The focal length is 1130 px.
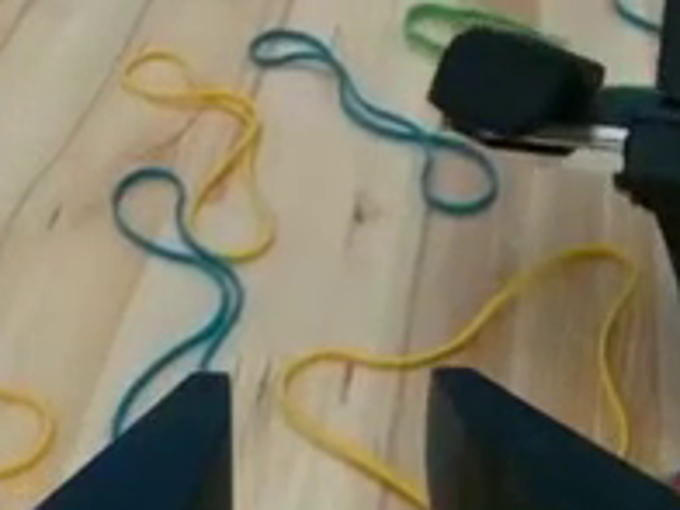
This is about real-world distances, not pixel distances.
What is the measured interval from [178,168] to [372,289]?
0.104 meters

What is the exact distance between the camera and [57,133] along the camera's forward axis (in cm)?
46.7

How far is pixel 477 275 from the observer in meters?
0.387

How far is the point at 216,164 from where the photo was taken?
0.440 metres

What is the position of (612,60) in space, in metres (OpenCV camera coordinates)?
(0.109, -0.079, 0.466)

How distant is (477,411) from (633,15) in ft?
1.372

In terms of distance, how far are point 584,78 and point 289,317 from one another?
0.403 feet

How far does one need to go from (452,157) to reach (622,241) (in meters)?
0.074

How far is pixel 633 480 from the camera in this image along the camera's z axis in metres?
0.082

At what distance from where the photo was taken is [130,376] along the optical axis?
0.369m

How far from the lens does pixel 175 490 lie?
0.255 feet

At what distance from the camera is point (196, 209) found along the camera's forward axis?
42.3cm

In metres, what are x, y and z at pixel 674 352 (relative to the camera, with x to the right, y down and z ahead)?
(0.102, 0.030, 0.357)

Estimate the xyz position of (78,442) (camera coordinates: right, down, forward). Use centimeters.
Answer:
(-8.3, 5.9, 35.0)

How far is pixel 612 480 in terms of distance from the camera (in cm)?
8.2

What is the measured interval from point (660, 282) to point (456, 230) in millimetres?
71

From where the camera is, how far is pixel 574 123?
0.339 meters
